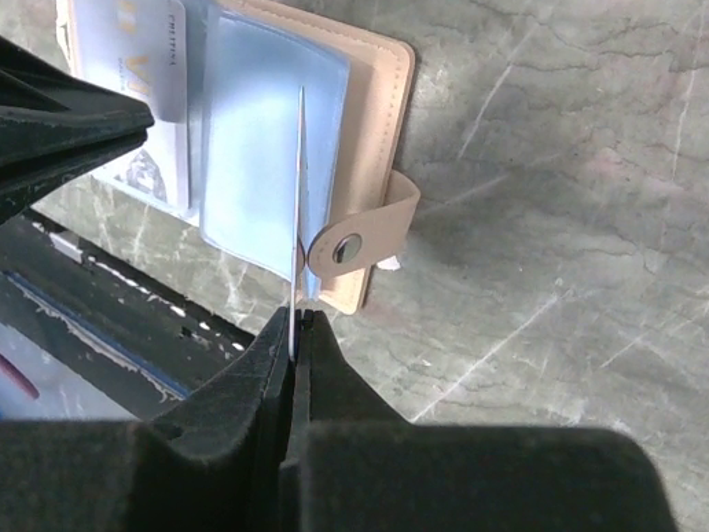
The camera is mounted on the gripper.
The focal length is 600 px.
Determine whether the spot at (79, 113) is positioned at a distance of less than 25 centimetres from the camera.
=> yep
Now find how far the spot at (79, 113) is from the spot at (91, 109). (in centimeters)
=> Straight line: 0.8 centimetres.
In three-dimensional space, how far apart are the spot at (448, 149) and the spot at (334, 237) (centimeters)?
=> They're about 4.8 centimetres apart.
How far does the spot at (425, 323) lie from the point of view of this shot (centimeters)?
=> 21.7 centimetres.
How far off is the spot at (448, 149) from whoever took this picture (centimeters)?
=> Its depth is about 17.9 centimetres.
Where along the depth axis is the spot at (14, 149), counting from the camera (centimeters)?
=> The depth is 15.7 centimetres.
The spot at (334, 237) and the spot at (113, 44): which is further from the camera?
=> I'd go with the spot at (113, 44).
